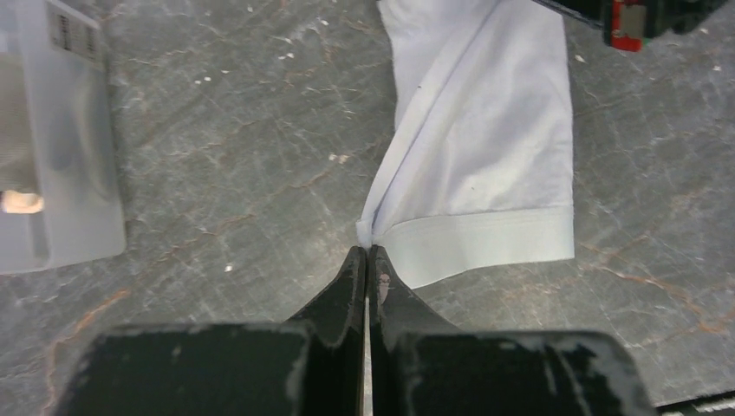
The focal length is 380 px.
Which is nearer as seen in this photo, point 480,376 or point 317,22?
point 480,376

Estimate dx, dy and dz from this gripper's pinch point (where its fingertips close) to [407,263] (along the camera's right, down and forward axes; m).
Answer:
(0.023, 0.015, 0.082)

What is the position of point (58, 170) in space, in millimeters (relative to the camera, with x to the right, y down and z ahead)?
(-189, -23, 223)

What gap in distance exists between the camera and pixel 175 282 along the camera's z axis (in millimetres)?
265

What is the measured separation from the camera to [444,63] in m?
0.223

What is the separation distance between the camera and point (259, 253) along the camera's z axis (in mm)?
258

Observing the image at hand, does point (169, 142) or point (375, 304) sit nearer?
point (375, 304)

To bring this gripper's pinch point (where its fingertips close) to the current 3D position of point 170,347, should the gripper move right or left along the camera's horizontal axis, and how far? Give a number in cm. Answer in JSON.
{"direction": "left", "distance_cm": 1.6}

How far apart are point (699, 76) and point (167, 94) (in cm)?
34.5

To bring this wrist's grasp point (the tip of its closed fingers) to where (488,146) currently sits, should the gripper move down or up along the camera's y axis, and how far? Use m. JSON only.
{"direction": "up", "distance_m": 0.057}

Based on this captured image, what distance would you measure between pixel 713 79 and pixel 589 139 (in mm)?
79

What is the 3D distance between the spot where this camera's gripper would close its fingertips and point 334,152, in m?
0.118

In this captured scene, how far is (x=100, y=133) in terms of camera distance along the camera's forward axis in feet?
0.838

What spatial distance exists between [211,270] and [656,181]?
0.974ft

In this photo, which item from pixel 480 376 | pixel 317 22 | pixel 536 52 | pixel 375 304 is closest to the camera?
pixel 480 376

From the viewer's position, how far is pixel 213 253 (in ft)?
0.858

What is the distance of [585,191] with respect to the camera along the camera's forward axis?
0.769 ft

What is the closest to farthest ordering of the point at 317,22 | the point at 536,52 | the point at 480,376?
the point at 480,376 < the point at 536,52 < the point at 317,22

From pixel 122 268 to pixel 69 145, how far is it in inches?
3.59

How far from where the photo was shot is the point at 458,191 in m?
0.231

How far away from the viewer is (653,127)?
0.751ft

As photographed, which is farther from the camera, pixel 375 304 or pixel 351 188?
pixel 351 188

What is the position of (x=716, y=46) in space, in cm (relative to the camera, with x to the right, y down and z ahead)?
(20.7, -9.8, 22.4)

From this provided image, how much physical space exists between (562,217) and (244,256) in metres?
0.209

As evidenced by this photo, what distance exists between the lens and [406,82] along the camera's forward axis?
0.782 feet

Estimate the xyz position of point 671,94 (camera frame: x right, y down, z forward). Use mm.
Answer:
(183, -70, 227)

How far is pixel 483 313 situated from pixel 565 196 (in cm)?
9.0
